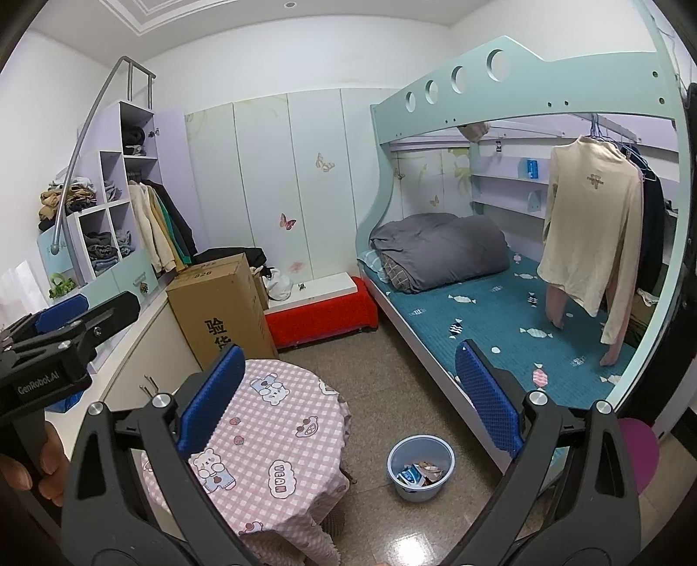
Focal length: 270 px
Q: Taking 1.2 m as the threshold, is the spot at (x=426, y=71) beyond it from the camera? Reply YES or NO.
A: YES
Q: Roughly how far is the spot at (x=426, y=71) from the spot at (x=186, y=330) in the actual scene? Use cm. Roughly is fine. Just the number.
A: 261
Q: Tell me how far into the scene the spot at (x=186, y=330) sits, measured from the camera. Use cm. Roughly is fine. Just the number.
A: 127
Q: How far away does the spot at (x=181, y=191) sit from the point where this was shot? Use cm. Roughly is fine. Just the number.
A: 157
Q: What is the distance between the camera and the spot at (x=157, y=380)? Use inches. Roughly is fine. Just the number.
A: 35
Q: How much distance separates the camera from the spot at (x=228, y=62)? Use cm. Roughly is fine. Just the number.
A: 142
